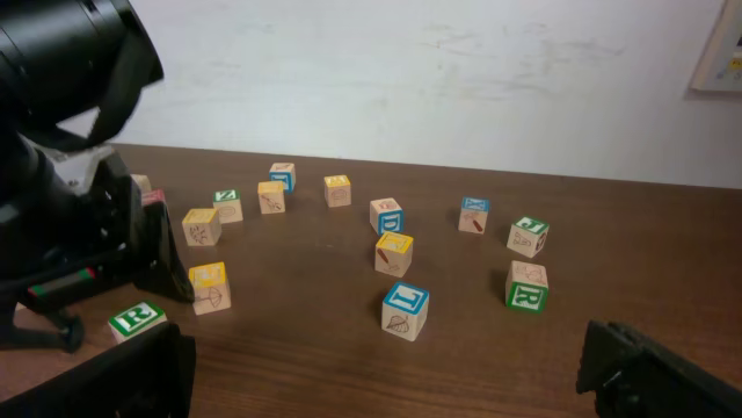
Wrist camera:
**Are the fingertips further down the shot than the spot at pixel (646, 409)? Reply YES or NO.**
NO

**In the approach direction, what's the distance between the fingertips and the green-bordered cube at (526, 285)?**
roughly 20.4 centimeters

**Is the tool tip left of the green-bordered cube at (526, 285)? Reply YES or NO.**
YES

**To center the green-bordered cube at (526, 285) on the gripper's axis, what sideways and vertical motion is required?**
right 14.0 centimeters; down 12.9 centimeters

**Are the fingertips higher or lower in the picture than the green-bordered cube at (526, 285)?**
lower

